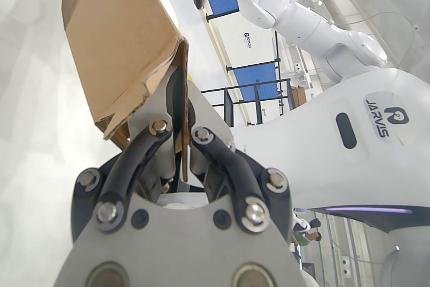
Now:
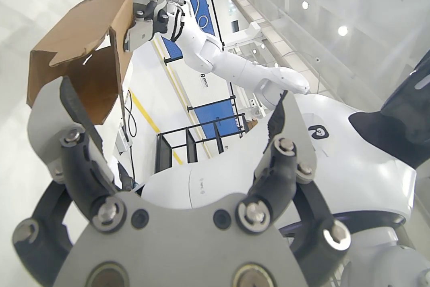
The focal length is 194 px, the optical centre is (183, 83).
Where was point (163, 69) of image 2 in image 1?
[205, 26]
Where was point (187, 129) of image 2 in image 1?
[226, 89]
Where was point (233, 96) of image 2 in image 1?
[277, 59]
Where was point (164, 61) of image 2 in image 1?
[206, 18]
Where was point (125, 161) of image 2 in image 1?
hidden
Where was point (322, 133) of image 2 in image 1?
[401, 117]
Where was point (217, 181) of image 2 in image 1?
[262, 151]
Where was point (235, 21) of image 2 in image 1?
out of view
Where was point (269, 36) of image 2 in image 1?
out of view
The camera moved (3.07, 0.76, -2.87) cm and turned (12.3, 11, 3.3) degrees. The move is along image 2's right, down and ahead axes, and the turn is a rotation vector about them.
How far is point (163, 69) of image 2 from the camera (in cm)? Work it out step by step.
Match in image 1: (205, 26)
Lens distortion: small
Without the rotation = (205, 26) rotated by (-12.3, -11, -3.3) degrees = (165, 69)
Disparity in x = 165 − 163 = 2 px, too small to triangulate
Depth ≈ 346.1 cm
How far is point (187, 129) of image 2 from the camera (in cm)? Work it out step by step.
Match in image 1: (226, 89)
Lens distortion: small
Without the rotation = (226, 89) rotated by (-12.3, -11, -3.3) degrees = (190, 130)
Disparity in x = 190 − 187 = 3 px, too small to triangulate
Depth ≈ 226.2 cm
